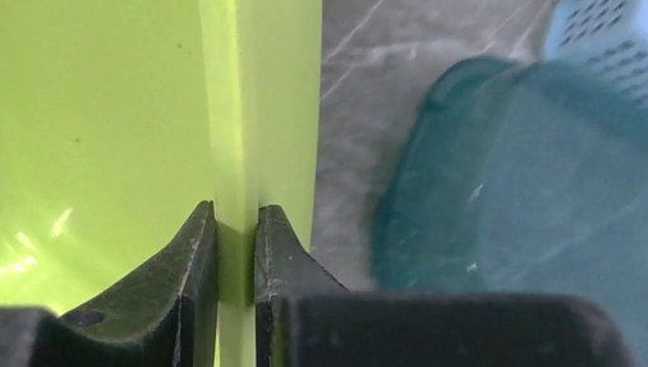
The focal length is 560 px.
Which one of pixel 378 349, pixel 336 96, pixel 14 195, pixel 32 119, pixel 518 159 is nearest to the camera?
pixel 378 349

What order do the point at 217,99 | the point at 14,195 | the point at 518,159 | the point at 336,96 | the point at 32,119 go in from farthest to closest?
the point at 518,159 > the point at 336,96 > the point at 14,195 > the point at 32,119 > the point at 217,99

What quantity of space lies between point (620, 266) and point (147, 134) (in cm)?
43.5

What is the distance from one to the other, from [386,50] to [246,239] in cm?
36.1

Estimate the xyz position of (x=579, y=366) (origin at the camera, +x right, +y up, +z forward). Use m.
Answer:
(0.014, -0.010, 0.034)

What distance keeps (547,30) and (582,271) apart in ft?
0.707

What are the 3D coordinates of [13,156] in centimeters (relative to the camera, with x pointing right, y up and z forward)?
(-19.1, 1.6, 32.1)

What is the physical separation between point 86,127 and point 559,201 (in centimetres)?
39.7

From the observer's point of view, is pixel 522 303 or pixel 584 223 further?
pixel 584 223

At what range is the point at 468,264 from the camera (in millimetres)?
466

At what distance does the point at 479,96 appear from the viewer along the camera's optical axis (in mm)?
488

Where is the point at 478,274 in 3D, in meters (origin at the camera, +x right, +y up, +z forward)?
(0.123, -0.072, 0.468)

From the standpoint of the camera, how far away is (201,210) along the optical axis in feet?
0.436

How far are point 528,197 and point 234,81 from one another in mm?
415

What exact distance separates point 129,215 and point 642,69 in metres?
0.418

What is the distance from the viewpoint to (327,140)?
17.36 inches

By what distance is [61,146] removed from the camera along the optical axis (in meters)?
0.293

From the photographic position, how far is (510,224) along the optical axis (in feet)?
1.586

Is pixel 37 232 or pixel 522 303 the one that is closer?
pixel 522 303

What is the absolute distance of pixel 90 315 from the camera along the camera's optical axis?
0.073 meters

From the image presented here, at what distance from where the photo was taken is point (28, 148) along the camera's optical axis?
0.310m

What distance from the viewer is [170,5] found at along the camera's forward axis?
0.214 meters
